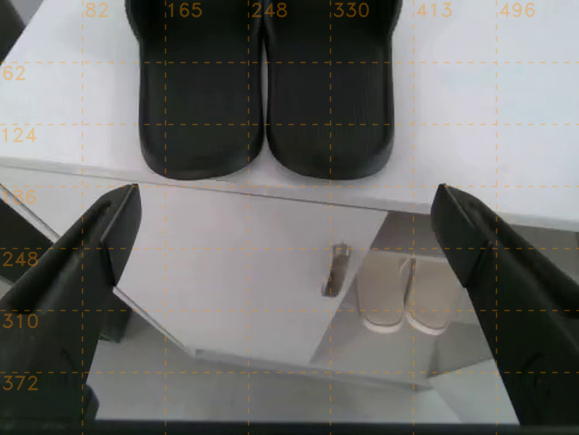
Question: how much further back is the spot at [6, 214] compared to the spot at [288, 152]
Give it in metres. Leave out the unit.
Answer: 0.295

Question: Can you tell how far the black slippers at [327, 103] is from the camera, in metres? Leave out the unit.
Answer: 0.282

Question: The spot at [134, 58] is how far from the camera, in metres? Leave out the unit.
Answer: 0.343

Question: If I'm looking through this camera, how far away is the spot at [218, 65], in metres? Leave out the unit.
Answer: 0.292

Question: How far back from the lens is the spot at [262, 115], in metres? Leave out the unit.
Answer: 0.293

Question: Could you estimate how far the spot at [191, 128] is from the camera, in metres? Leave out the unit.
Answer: 0.277

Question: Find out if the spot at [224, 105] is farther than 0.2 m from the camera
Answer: yep

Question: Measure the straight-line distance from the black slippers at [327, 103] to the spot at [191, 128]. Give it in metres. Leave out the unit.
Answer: 0.099

